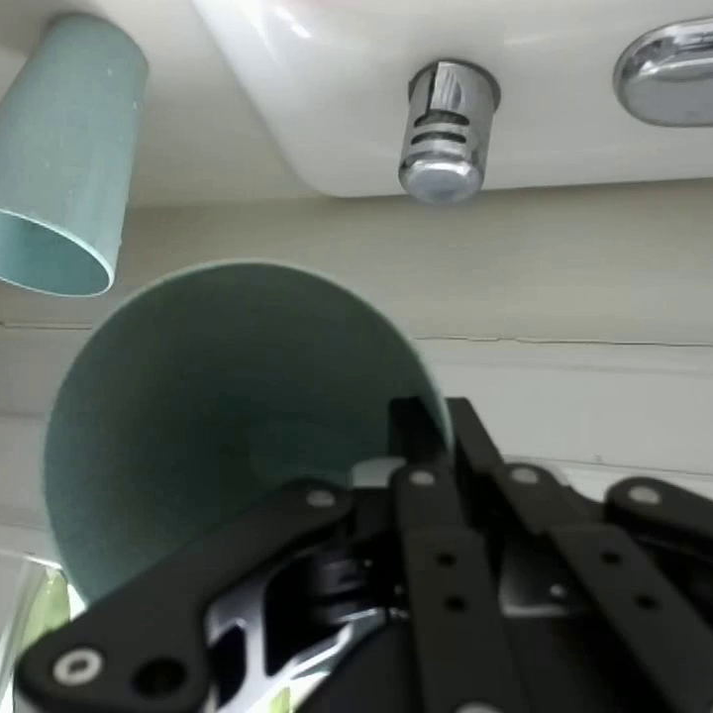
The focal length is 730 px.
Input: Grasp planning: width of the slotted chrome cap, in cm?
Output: That'd be about 4.3 cm.
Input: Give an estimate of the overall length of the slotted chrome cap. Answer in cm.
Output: Somewhere around 6.7 cm.
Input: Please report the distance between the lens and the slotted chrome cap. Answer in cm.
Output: About 33.7 cm.
